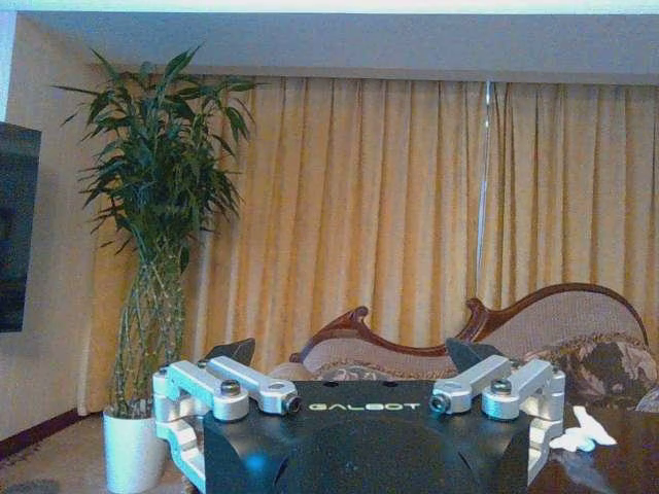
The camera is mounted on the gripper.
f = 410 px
(1) which is deeper the surface at column 632, row 431 or the surface at column 235, row 300
Solution: I'd go with the surface at column 235, row 300.
(2) need distance the surface at column 505, row 259 to the surface at column 632, row 431
Report lengths in feet.
Solution: Approximately 6.3 feet.
(3) What's the z-distance of the surface at column 180, row 109 from the camera? Report lengths in feet.
Solution: I'd estimate 6.7 feet.
(4) Which one is closer up, the surface at column 608, row 55 or the surface at column 513, row 142?
Solution: The nearer one is the surface at column 608, row 55.
(5) What's the distance to the surface at column 315, row 321 from the camera position? Report lengths in feet.
Solution: The camera is 8.3 feet from the surface at column 315, row 321.
(6) Give the 3D distance separating the surface at column 513, row 142 and the surface at column 315, row 321. Report lengths in feet.
Solution: My estimate is 5.5 feet.
(7) What is the distance between the camera and the surface at column 505, row 259? Report lengths in feet.
Solution: 8.1 feet from the camera.
